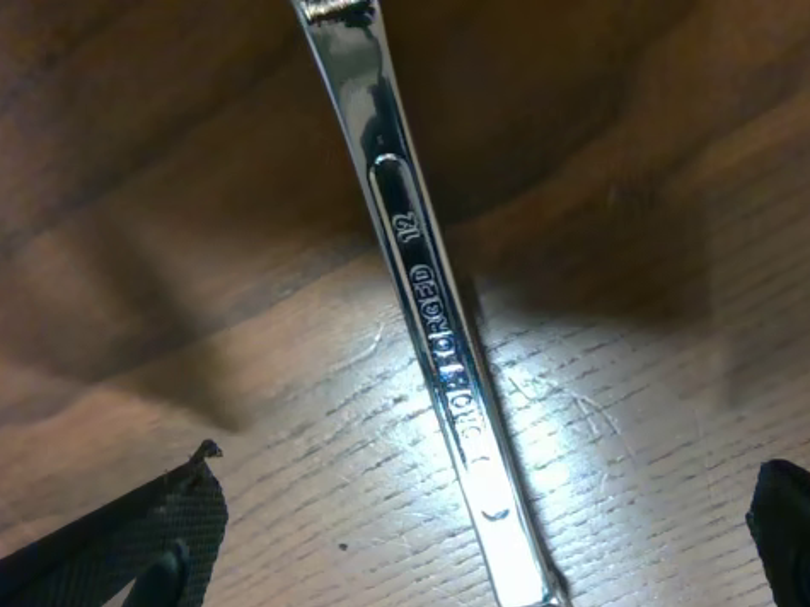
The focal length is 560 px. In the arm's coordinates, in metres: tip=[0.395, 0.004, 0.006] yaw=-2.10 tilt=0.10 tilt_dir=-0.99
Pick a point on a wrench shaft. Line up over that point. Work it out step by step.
Wrench shaft: at (433, 341)
Going straight down, the gripper lands at: (479, 460)
Gap right in the picture ~ -0.008 m
Gap up in the picture ~ 0.025 m
Picture right, in the arm's axes = (cos(yaw), sin(yaw)) = (cos(-2.10), sin(-2.10)) = (-0.505, -0.863)
Picture up, in the arm's axes = (-sin(yaw), cos(yaw)) = (0.863, -0.505)
Move = gap right * picture right + gap up * picture up = -0.008 * (-0.505, -0.863) + 0.025 * (0.863, -0.505) = (0.026, -0.006) m
Target = tip + move = (0.395, 0.004) + (0.026, -0.006) = (0.421, -0.002) m
Length of the move = sqrt(0.026**2 + (-0.006)**2) = 0.027 m
Lined up before the move (within 0.02 m)? 0.027 >= 0.02, so no
